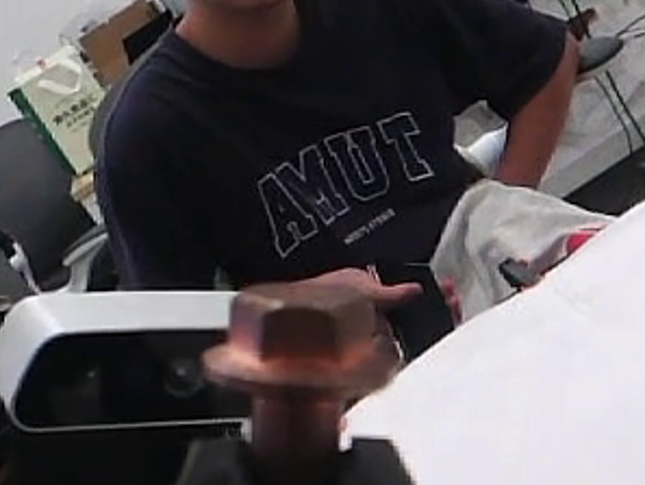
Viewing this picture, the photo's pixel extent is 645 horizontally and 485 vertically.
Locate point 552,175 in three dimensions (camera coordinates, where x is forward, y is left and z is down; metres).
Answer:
(2.293, -0.492, -0.144)

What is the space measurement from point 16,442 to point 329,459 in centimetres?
14.2

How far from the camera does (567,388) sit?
1.965ft

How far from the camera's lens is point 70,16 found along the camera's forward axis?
3.603 metres

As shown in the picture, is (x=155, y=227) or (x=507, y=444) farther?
(x=155, y=227)

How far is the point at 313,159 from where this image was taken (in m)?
1.183

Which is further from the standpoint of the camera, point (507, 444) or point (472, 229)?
point (472, 229)

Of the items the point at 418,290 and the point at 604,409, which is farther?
the point at 418,290

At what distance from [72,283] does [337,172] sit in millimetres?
1657

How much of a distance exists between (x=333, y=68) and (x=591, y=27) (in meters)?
1.661

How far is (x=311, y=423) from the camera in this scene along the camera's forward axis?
10.5cm

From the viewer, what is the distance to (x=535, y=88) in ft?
4.301

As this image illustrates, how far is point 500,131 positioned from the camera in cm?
148.1

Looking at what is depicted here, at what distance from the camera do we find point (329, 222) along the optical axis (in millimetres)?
1193

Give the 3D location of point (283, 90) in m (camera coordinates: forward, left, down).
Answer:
(1.169, 0.043, -0.167)

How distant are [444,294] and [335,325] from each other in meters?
1.011

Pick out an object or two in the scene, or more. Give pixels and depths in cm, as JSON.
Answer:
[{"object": "bolt", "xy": [287, 412], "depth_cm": 10.4}]

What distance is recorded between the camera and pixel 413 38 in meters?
1.246
